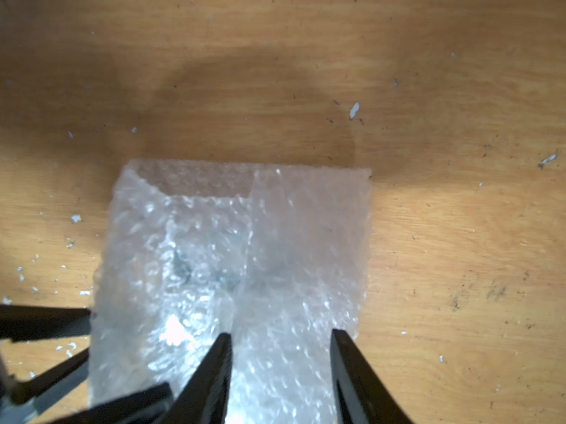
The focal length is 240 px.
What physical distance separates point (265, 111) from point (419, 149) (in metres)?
0.09

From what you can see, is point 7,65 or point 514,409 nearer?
point 7,65

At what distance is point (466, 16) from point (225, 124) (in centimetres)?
13.6

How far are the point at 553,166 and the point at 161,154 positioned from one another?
0.23 meters

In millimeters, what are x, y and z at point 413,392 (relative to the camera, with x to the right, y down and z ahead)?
(102, 132, 190)

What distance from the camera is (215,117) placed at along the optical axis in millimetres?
144

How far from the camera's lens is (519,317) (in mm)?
165

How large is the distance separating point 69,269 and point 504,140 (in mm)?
309

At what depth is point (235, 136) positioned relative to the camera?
146mm

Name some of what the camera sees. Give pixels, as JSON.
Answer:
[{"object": "bubble wrap roll", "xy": [228, 239]}]

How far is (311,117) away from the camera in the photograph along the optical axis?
140 mm

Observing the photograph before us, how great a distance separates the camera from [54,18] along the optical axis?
136 millimetres

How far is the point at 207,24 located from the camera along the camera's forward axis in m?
0.13

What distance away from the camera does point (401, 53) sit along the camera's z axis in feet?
0.42

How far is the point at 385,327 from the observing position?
0.576ft

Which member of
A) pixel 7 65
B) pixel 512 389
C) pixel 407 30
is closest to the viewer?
pixel 407 30

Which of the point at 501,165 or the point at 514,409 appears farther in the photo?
the point at 514,409

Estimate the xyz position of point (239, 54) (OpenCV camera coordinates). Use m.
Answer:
(-0.025, -0.084, 0.134)
